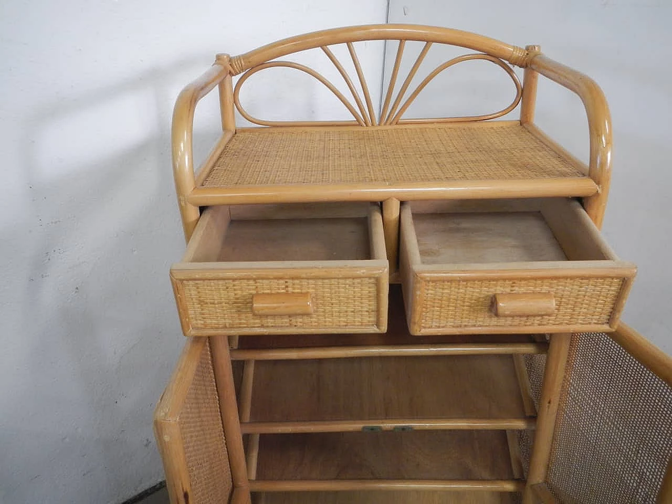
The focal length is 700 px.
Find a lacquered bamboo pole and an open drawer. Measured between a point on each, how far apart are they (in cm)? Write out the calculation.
Lacquered bamboo pole: pixel (391, 190), depth ≈ 93.9 cm
Open drawer: pixel (508, 269), depth ≈ 85.2 cm
Gap in the image plane ≈ 17.1 cm
Depth gap = 93.9 - 85.2 = 8.7 cm
Total distance = √(gap in the image plane² + depth gap²) = √(17.1² + 8.7²) = 19.2 cm
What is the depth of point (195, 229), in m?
0.951
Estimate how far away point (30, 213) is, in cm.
114.5
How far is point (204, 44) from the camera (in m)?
1.251
